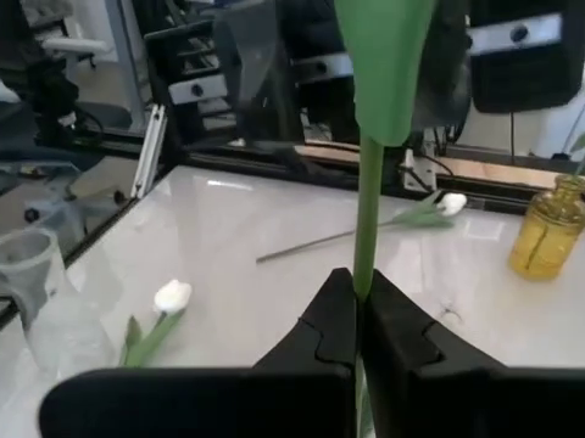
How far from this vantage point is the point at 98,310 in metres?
0.437

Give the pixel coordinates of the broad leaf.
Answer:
(383, 61)

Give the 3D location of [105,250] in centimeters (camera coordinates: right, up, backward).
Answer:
(-24.0, -4.0, -52.3)

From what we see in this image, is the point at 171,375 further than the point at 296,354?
No

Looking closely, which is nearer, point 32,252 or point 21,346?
point 32,252

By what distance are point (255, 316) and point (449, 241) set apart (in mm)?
296

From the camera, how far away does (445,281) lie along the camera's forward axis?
1.573 ft

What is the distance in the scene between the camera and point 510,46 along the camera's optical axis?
142 millimetres

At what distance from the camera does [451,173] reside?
0.673 m

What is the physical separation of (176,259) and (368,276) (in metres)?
0.450

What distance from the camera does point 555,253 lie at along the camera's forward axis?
0.456 m

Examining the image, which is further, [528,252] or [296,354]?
[528,252]

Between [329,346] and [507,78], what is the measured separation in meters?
0.137

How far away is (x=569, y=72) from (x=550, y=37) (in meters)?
0.017

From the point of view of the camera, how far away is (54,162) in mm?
1441

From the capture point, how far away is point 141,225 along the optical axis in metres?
0.570

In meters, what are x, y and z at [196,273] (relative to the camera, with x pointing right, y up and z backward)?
(-0.116, -0.067, -0.490)

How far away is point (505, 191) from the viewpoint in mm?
631
